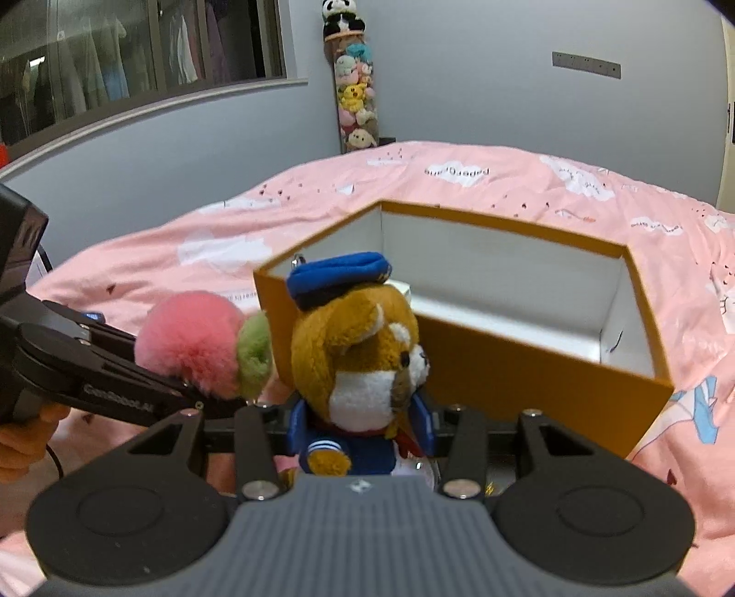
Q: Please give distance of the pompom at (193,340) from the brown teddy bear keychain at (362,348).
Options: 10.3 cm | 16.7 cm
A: 10.3 cm
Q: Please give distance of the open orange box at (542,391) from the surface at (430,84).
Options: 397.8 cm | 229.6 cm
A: 229.6 cm
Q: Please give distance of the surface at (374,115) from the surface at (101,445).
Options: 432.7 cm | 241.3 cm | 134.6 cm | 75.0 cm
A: 241.3 cm
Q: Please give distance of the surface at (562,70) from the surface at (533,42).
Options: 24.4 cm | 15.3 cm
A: 24.4 cm
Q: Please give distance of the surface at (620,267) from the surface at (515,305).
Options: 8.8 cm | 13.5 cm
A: 13.5 cm
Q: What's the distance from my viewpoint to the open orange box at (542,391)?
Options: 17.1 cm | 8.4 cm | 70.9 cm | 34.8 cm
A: 17.1 cm
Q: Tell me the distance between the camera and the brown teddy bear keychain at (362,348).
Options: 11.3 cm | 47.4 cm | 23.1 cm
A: 11.3 cm
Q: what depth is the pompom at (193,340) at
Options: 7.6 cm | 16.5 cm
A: 16.5 cm
